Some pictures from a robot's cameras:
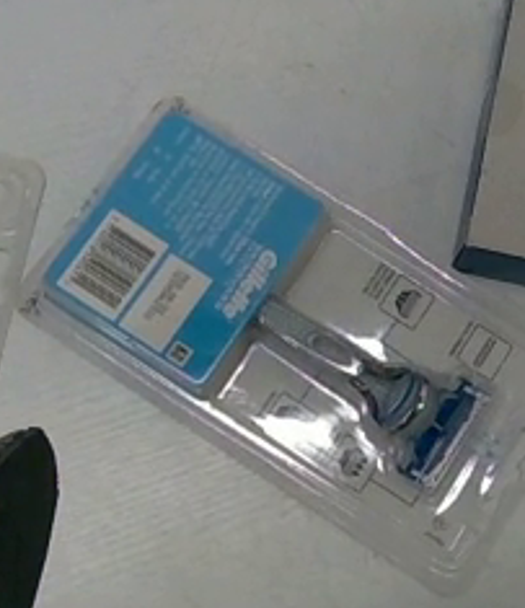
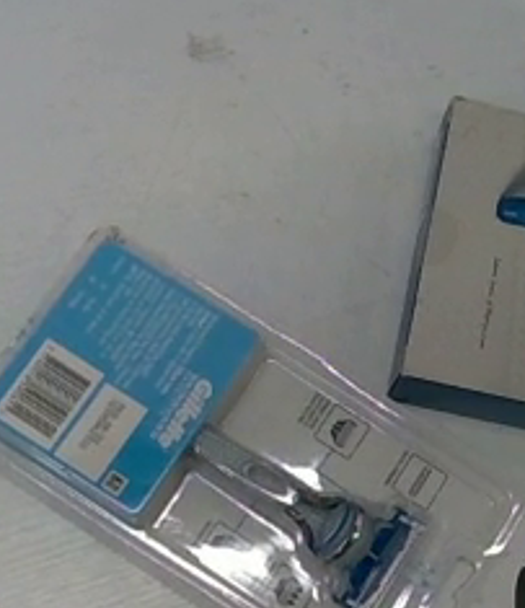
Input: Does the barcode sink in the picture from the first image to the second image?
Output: yes
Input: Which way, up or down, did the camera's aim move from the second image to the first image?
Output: down
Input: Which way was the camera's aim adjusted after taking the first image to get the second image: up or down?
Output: up
